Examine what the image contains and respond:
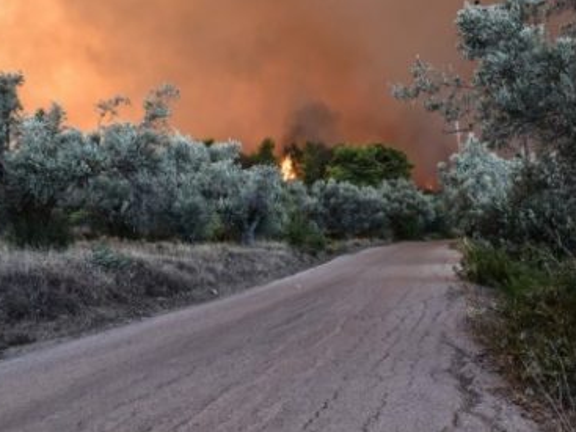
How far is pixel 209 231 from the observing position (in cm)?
3975

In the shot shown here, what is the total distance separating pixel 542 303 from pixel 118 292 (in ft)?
36.2

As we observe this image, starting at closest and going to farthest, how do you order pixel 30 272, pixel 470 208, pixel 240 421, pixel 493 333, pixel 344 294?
pixel 240 421, pixel 493 333, pixel 30 272, pixel 344 294, pixel 470 208

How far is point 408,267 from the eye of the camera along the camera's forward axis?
25387 millimetres

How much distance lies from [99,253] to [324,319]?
26.5 feet

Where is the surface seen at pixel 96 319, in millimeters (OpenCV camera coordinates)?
(-4047, 2182, 13880)

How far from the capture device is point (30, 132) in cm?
2074

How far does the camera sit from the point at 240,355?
30.9ft

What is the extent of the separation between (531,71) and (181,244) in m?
24.0

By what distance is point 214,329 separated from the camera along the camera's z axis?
39.7 ft

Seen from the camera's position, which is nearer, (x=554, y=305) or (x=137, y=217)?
(x=554, y=305)

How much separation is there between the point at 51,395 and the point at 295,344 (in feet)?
12.4

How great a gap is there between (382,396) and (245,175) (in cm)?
3645

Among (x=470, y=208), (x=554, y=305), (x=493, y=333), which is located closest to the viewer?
(x=554, y=305)

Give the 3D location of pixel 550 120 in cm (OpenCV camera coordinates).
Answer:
(420, -154, 1026)

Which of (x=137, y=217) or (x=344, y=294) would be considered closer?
(x=344, y=294)

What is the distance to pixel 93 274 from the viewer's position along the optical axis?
52.5ft

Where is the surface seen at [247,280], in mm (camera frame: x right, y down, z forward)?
(-1530, 2408, 24516)

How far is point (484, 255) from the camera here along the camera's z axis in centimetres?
1793

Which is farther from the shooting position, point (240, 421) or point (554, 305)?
point (554, 305)

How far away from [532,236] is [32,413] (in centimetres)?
1453

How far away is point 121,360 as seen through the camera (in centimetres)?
945

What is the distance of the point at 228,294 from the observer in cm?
1988
